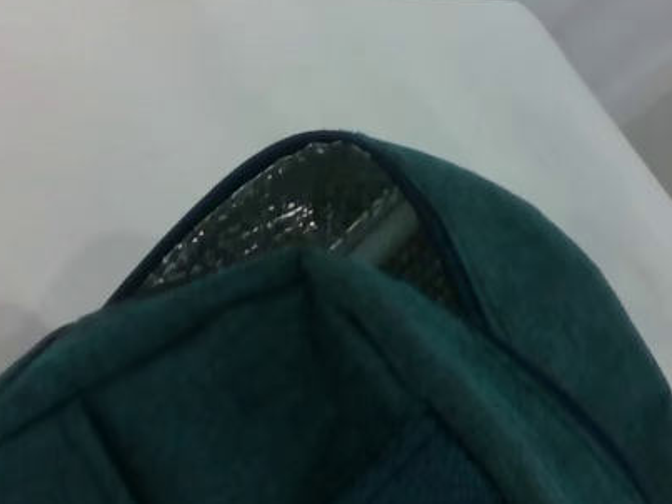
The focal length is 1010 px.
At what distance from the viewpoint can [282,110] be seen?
523mm

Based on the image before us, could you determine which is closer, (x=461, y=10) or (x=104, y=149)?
(x=104, y=149)

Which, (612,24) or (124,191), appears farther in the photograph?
(612,24)

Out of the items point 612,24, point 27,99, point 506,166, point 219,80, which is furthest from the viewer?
point 612,24

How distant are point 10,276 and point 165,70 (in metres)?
0.158

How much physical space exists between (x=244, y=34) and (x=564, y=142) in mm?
292

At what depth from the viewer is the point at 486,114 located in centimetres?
67.6

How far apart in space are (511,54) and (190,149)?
0.372 meters

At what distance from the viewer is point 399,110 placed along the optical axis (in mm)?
603

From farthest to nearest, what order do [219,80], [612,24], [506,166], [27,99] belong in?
[612,24] → [506,166] → [219,80] → [27,99]

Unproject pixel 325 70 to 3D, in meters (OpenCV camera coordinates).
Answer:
(-0.006, -0.102, 0.574)

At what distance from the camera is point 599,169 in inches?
29.50

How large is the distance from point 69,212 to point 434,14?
0.387 m

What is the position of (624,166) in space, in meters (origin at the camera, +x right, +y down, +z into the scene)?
(0.220, -0.066, 0.780)

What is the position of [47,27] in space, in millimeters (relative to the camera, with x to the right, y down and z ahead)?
(-123, -96, 439)

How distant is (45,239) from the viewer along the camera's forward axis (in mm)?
374

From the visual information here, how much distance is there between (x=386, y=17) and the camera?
65.5 centimetres

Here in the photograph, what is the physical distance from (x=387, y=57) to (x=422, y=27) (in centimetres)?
6.7

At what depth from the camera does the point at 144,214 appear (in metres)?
0.415

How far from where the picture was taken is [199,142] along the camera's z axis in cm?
46.4

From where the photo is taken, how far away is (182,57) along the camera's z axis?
1.610 feet

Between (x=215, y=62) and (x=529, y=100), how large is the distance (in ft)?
0.985
